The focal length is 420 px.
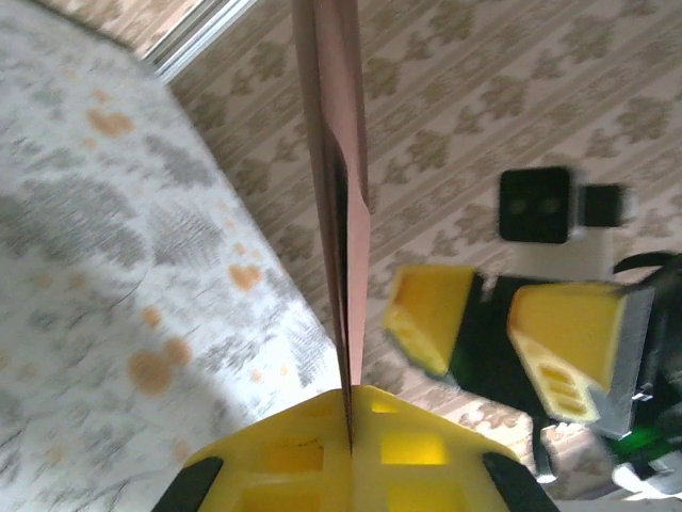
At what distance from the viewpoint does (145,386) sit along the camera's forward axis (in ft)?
1.059

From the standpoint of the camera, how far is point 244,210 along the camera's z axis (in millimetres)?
667

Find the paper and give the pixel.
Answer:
[339, 181]

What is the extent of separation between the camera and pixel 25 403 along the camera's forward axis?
24.5 centimetres

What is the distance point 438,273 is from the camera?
196mm

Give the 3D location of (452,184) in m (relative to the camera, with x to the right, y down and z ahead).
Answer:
(0.171, -0.115, 0.657)

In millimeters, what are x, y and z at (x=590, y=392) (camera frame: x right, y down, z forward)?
(82, 45, 137)

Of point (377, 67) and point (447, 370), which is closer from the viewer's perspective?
point (447, 370)

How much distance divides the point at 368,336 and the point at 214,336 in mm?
342

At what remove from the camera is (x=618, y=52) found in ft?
1.924

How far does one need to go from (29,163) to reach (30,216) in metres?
0.059

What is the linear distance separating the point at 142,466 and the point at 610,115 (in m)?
0.706

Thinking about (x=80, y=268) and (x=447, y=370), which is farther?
(x=80, y=268)

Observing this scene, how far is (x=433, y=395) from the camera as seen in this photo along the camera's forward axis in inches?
27.69

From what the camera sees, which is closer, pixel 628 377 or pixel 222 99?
pixel 628 377

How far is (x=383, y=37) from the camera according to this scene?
2.151 feet

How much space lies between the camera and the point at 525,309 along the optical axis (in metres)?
0.139

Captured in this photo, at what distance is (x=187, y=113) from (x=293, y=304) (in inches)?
16.24
